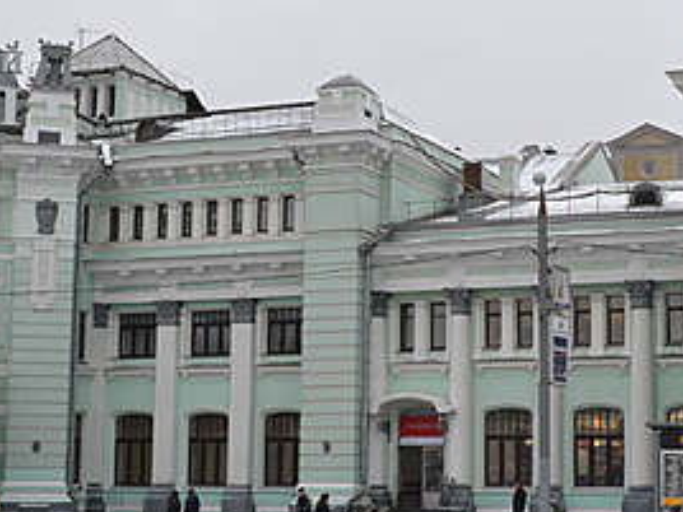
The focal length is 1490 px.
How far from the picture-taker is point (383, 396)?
45.9m

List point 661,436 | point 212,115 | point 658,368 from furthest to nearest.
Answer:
1. point 212,115
2. point 658,368
3. point 661,436

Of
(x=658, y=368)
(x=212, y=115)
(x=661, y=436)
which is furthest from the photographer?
(x=212, y=115)

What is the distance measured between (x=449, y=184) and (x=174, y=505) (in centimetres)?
1935

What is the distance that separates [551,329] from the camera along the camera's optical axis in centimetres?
2780

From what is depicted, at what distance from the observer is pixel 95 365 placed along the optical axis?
164ft

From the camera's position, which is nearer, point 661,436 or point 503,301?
point 661,436

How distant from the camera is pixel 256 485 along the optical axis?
47.0 meters

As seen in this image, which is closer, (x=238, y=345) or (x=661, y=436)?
(x=661, y=436)

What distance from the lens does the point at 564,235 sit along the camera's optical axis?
44.1 m

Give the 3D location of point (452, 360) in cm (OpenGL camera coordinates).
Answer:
(337, -317, -4493)

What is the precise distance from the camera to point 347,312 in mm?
45993

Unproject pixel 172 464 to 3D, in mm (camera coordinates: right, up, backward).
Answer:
(-5319, -6650, -48036)

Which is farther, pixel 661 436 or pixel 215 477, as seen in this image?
pixel 215 477

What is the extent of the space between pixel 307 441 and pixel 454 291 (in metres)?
6.45

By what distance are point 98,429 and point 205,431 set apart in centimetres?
367

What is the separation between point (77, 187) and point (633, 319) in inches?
737

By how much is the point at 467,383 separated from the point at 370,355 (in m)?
3.35

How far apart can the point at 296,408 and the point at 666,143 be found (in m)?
32.8

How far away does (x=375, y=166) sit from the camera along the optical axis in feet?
154

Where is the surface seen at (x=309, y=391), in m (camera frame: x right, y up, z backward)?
(-0.95, -4.16, -46.08)

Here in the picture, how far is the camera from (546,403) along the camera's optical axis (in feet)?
91.0

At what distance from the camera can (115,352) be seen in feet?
165
